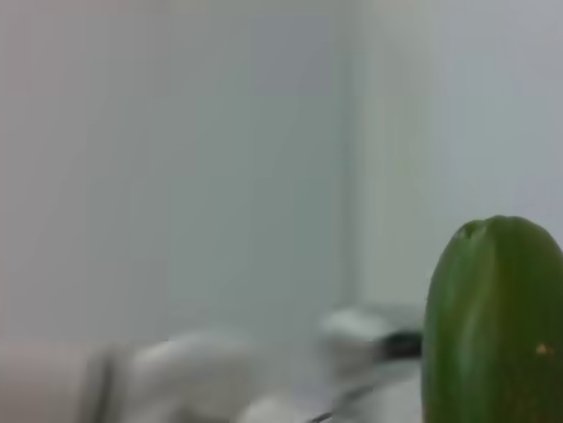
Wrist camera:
**So how far away from us is the point at <447, 145> in this picture (mm)? Tell me briefly.**
It's about 1051 millimetres away.

**Determine the distance from the point at <555, 116> to the point at <249, 95>. Report lengths in mm. Tell me briefly.**
Roughly 596 millimetres.

**Find the distance between the point at <555, 116> and the camera. Report lengths in mm. Tell me briefly.**
Depth: 806 millimetres.

**Estimate the real-world distance between the point at <84, 206> and the point at <427, 101>. Report lengths in mm. Tell me briefly.**
They're about 548 millimetres apart.

**Find the distance between the point at <322, 142> and the camera. Report lengths in mm. Tell me briefly.**
Approximately 1284 millimetres.

